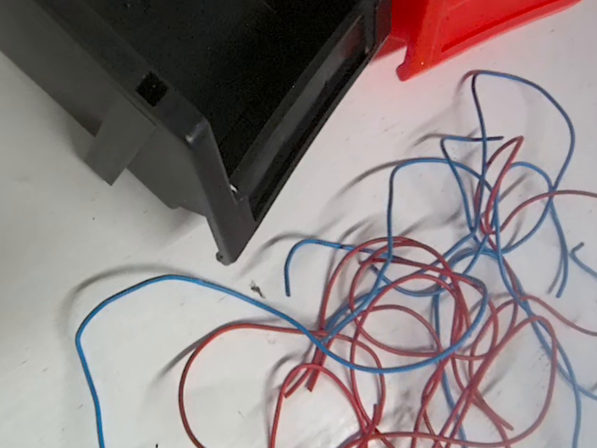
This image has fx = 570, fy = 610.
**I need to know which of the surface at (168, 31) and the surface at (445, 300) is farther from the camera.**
The surface at (445, 300)

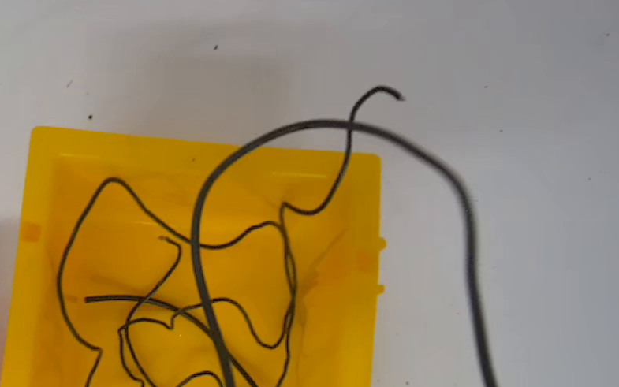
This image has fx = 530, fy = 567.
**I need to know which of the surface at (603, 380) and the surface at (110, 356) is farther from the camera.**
The surface at (603, 380)

